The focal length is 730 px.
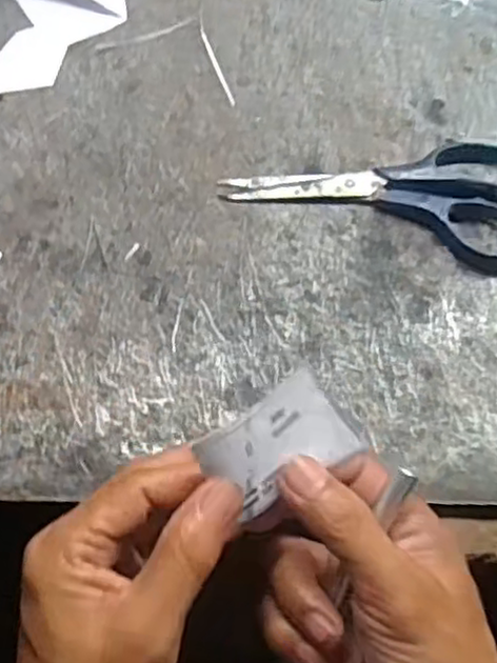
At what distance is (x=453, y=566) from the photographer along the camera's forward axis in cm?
29.0

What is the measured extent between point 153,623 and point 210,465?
0.057m

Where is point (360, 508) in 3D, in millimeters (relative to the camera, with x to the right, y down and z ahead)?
(42, 66, 278)

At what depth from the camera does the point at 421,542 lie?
294mm

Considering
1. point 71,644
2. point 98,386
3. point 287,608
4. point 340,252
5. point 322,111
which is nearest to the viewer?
point 71,644

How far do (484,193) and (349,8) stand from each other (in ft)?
0.547

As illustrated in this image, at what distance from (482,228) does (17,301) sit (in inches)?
10.28

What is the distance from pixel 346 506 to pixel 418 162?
0.776 ft

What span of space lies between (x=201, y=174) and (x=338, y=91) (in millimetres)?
107

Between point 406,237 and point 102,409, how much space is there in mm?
194

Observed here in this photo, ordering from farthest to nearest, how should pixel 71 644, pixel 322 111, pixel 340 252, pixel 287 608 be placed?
pixel 322 111
pixel 340 252
pixel 287 608
pixel 71 644

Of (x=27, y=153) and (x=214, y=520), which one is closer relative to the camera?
(x=214, y=520)

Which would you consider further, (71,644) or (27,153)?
(27,153)

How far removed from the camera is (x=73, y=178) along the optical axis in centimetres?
41.9

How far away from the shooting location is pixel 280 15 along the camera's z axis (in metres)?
0.486

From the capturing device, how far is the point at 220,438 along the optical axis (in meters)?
0.269

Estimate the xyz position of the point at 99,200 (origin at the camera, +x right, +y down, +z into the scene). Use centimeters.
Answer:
(-8.5, -7.5, 41.4)

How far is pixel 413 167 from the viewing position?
0.429 m

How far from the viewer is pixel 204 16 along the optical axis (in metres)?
0.476

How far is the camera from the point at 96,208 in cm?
41.1

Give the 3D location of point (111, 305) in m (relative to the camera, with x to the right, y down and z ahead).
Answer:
(-0.073, -0.014, 0.386)

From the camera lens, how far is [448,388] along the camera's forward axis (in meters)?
0.379

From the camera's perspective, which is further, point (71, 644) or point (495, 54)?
point (495, 54)
